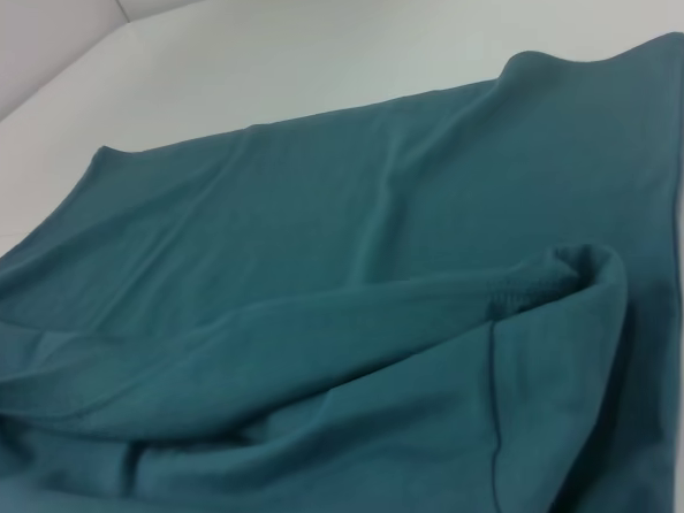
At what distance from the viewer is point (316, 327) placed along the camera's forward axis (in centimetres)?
36.5

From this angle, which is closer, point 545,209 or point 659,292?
point 659,292

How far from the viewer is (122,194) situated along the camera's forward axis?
2.054 feet

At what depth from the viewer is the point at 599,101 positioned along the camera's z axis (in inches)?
17.56

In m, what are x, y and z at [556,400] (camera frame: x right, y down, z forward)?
(0.082, 0.055, 0.269)

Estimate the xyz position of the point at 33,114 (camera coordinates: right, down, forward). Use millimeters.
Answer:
(-425, -196, 973)

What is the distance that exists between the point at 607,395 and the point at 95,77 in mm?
917

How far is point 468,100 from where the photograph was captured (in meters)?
0.517

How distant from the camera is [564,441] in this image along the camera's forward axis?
255 millimetres

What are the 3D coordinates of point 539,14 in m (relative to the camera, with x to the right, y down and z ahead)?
(0.165, -0.203, 0.593)

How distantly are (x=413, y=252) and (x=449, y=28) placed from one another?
334 millimetres

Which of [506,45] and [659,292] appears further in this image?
[506,45]

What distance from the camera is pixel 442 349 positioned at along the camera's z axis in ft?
1.028

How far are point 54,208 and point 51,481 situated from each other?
1.216 ft

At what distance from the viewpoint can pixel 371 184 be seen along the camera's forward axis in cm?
47.2

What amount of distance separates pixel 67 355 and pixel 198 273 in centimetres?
9.6

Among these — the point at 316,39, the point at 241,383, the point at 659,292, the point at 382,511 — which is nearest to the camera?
the point at 382,511

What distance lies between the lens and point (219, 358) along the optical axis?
0.377 metres

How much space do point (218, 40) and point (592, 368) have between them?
0.764 meters

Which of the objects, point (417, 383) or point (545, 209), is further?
point (545, 209)

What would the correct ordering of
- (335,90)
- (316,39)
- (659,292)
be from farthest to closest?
(316,39) → (335,90) → (659,292)

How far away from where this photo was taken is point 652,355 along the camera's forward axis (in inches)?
10.87

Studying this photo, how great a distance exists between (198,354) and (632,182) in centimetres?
25.2
